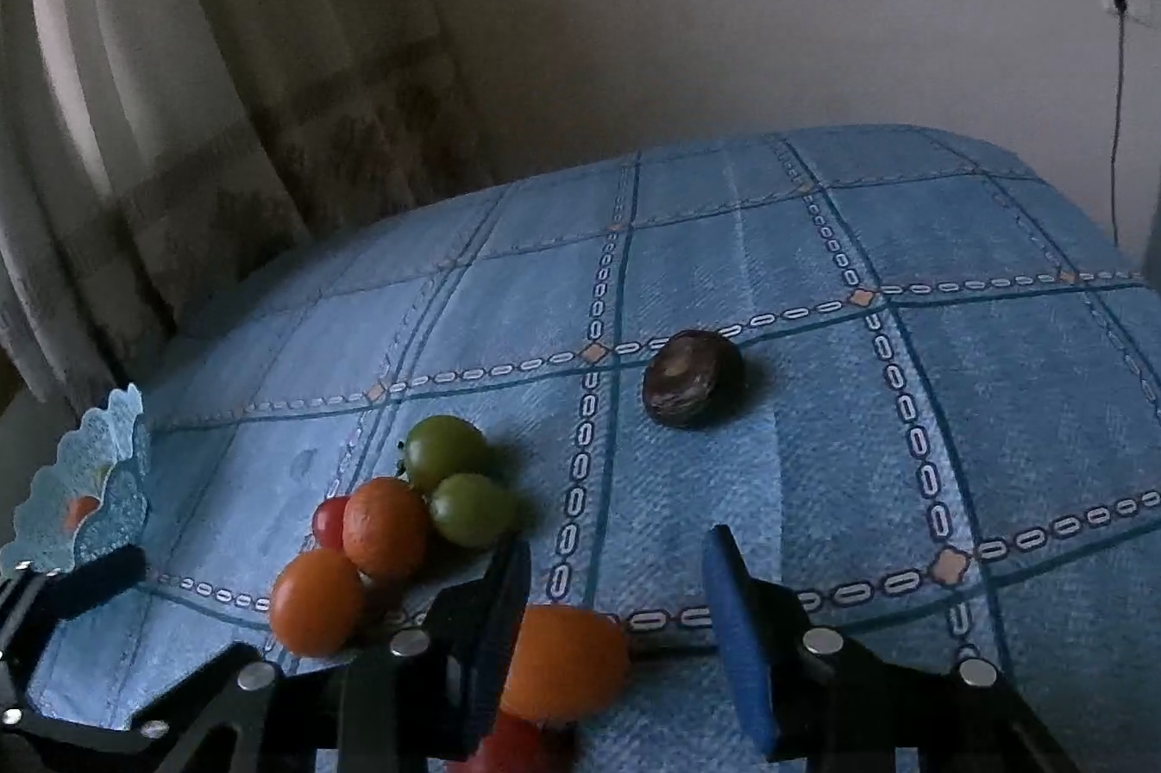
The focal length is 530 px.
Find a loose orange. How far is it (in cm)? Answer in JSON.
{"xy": [565, 665], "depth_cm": 12.2}
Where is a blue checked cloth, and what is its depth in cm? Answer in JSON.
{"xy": [923, 441], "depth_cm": 16.4}
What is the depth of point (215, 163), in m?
0.467
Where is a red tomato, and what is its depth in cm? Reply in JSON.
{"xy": [505, 760], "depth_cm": 11.4}
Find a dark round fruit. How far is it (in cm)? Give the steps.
Pixel: (693, 378)
Endpoints: (642, 378), (743, 378)
Size in pixels = 743 - 642 = 101 px
Actual size ≈ 3.9 cm
Depth = focal length × actual size / size in pixels = 530 × 3.9 / 101 = 20.5 cm
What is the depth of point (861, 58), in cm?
81.3
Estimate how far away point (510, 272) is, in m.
0.324
